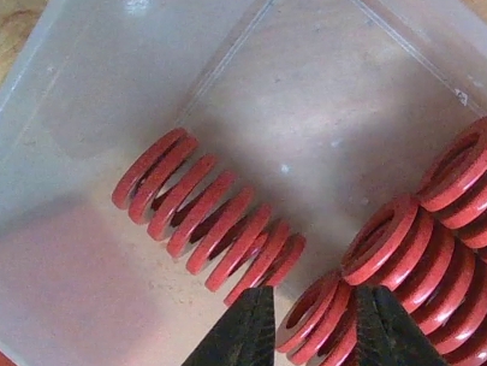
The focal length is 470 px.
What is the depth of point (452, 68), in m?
0.132
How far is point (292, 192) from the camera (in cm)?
15.2
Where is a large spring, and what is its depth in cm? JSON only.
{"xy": [173, 190], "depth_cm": 12.6}
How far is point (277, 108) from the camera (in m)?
0.146
